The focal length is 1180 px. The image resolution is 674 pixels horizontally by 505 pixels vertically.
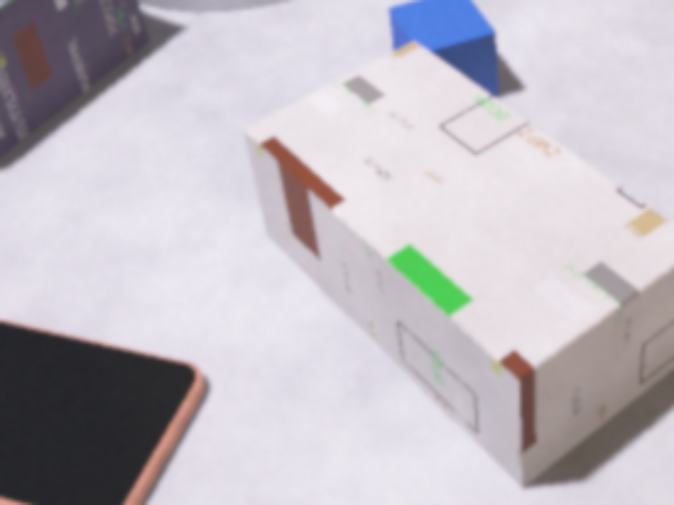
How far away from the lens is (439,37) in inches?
21.98

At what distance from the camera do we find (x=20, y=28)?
57.6 centimetres

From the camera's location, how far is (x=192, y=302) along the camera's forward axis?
1.695 ft

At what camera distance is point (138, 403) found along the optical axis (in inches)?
18.63

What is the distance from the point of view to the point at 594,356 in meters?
0.41
